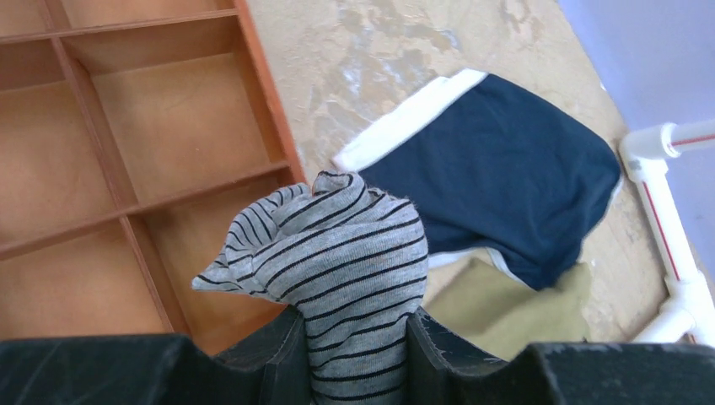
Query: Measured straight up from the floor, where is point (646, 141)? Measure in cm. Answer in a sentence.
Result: Relative to the floor, the height of point (646, 141) is 3.0 cm.
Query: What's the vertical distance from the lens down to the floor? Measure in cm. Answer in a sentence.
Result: The camera is 24.6 cm above the floor.
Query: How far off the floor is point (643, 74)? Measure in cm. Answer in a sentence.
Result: Point (643, 74) is 2.9 cm above the floor.
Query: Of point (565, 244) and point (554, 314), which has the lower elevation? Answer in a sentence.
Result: Of point (565, 244) and point (554, 314), point (565, 244) is lower.
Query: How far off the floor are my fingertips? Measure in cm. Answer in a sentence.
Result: To bring its tips level with the floor, the hand must descend 10.9 cm.
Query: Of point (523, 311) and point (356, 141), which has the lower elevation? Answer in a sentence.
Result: The one that's lower is point (356, 141).
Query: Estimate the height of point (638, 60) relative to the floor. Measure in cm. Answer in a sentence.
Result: Relative to the floor, the height of point (638, 60) is 3.0 cm.
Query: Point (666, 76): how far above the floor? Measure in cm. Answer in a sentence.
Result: Point (666, 76) is 4.4 cm above the floor.
